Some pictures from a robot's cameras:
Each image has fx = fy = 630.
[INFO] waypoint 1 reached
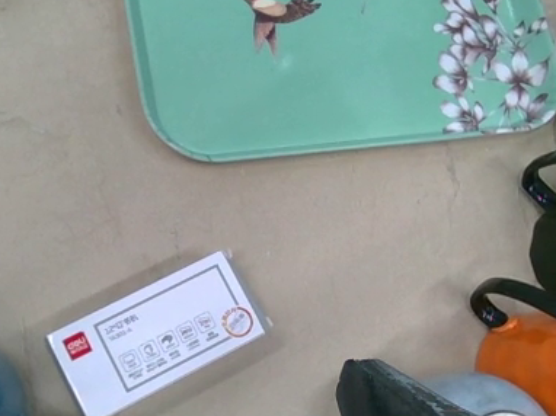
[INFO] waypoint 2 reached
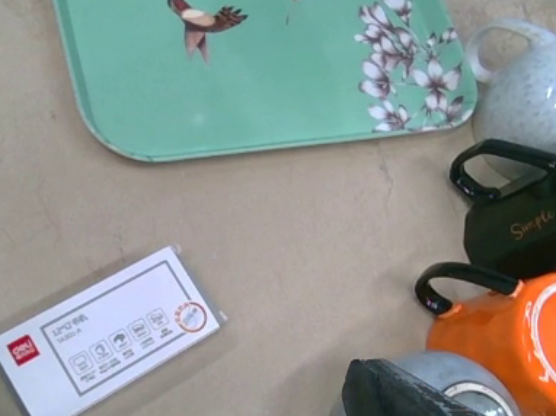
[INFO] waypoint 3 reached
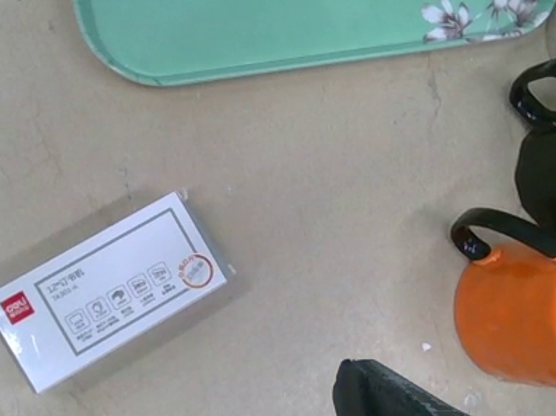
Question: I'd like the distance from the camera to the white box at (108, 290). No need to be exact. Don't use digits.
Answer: thirty-one centimetres

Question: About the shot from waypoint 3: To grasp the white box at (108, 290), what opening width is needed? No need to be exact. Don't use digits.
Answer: five centimetres

